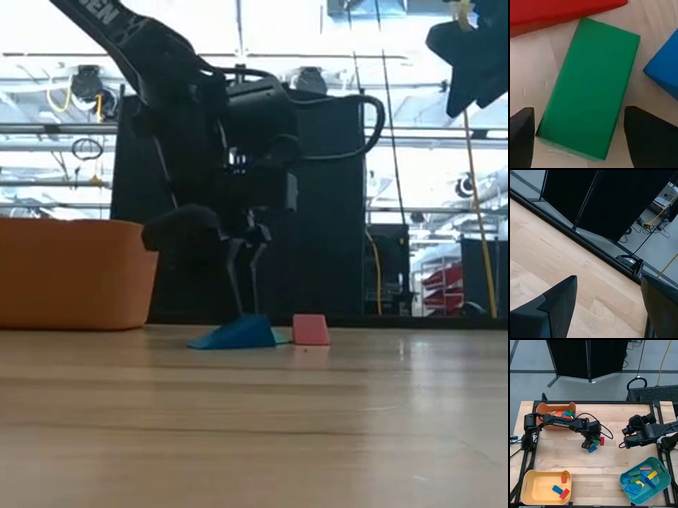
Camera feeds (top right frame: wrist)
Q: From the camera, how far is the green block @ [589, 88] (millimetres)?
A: 109 mm.
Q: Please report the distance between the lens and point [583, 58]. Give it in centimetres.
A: 11.1 cm.
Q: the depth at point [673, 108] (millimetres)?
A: 125 mm or so.
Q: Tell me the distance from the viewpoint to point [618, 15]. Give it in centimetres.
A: Its depth is about 12.1 cm.
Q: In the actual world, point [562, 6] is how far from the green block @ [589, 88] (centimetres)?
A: They're about 3.7 cm apart.
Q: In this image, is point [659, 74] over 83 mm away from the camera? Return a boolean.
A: true
